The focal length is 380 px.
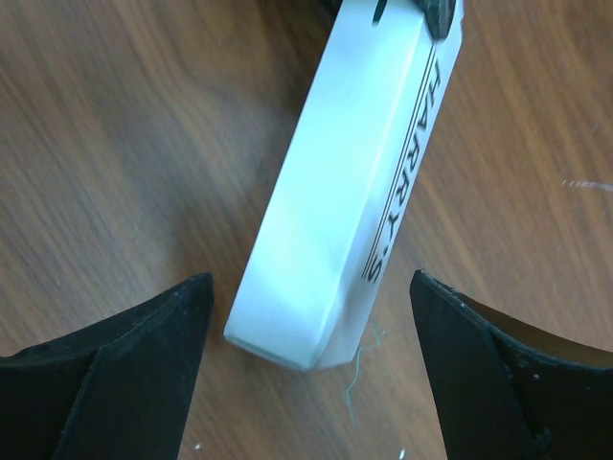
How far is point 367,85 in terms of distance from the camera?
12.8 centimetres

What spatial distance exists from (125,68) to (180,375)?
0.458 feet

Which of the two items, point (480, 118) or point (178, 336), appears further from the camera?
point (480, 118)

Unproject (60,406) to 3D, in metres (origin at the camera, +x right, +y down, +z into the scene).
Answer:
(-0.042, 0.028, 0.061)

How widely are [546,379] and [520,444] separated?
0.019m

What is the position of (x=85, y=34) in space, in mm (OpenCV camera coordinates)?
(-102, -91, 167)

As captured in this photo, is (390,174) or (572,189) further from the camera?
(572,189)

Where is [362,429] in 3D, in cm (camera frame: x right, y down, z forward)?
(2.6, 10.6, 20.4)

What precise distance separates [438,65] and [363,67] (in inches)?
1.67

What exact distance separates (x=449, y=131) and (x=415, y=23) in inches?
3.32

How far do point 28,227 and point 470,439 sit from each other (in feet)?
0.628

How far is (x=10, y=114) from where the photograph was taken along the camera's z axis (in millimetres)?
163

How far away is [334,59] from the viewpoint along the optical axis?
0.439 ft

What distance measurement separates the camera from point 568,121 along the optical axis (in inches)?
8.56

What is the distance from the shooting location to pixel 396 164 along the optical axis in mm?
136

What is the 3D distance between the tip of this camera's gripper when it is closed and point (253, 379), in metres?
0.075

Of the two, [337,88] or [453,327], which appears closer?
[453,327]

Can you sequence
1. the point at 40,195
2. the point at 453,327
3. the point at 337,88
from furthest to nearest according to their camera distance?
the point at 40,195 → the point at 337,88 → the point at 453,327

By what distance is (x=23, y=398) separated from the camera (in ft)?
0.175

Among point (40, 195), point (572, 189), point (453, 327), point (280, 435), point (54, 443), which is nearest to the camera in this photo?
point (54, 443)

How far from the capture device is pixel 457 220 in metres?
0.207

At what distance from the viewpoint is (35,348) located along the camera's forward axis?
77mm

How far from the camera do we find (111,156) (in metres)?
0.172

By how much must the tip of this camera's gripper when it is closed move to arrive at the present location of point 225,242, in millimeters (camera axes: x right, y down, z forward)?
(-42, -14, 35)

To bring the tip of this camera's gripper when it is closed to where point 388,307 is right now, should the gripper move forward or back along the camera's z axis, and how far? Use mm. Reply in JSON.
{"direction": "forward", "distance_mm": 53}

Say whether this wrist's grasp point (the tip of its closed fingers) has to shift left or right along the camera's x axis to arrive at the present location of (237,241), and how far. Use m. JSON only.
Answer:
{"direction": "left", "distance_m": 0.036}

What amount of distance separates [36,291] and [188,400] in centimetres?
10.1
